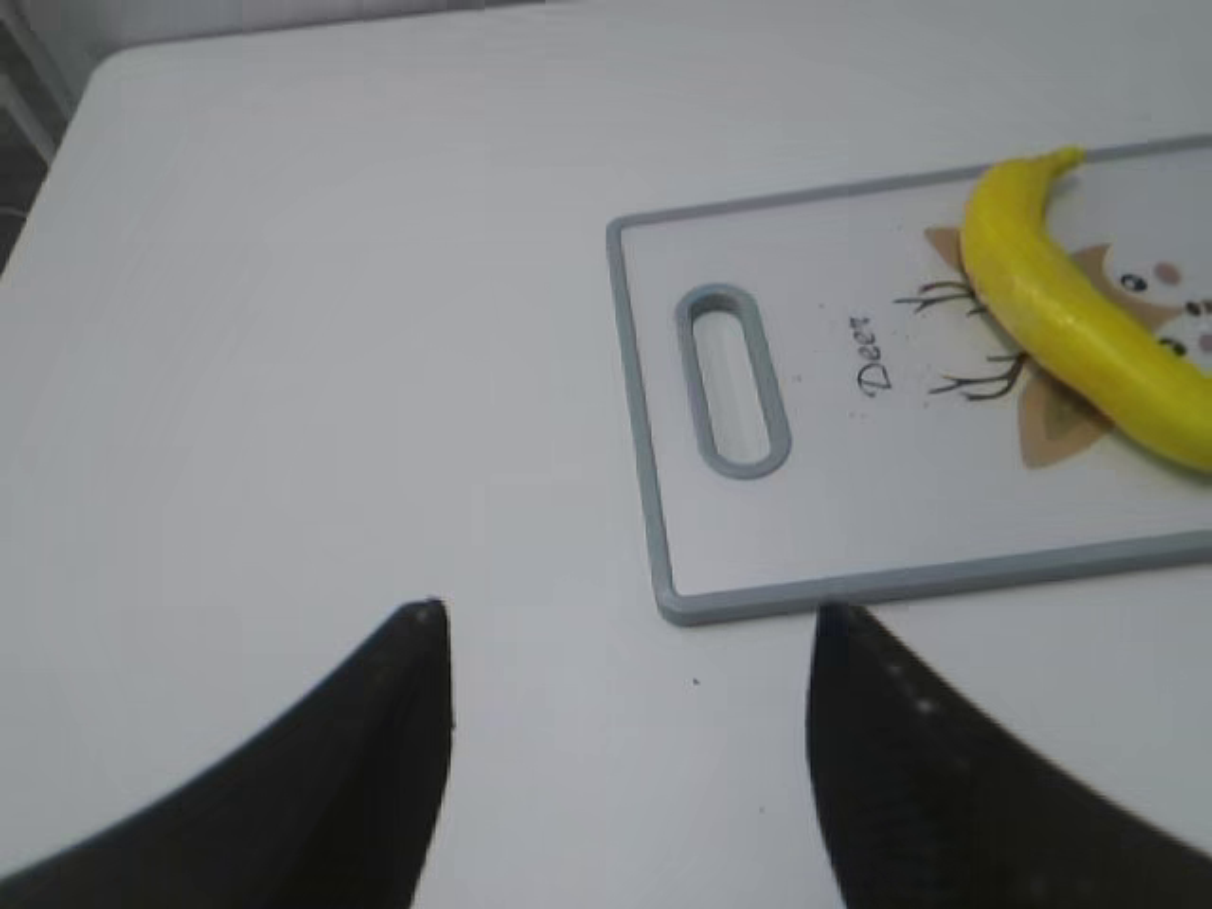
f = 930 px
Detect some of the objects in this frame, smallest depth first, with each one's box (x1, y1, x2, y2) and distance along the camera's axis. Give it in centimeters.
- white cutting board: [608, 138, 1212, 623]; 39.3 cm
- yellow banana: [960, 148, 1212, 472]; 40.5 cm

